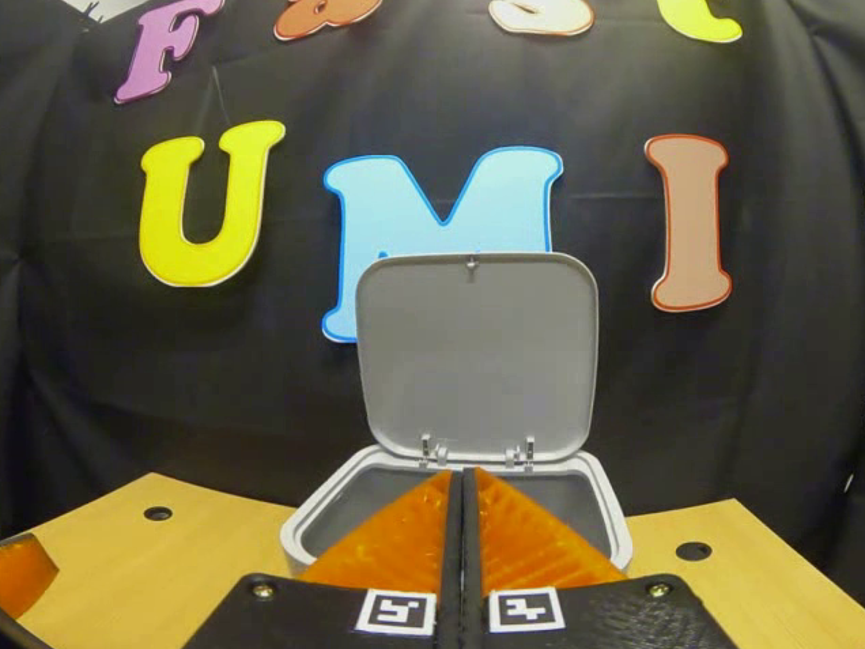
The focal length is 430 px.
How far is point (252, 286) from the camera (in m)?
0.604
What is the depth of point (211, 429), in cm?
62.4
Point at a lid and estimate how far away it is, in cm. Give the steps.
Position in the image: (473, 320)
Edges: (358, 357), (596, 357)
Size in pixels = 596 − 358 = 238 px
Physical size ≈ 19.1 cm
Depth = focal length × physical size ÷ size in pixels = 430 × 19.1 ÷ 238 = 34.5 cm
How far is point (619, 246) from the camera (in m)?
0.573
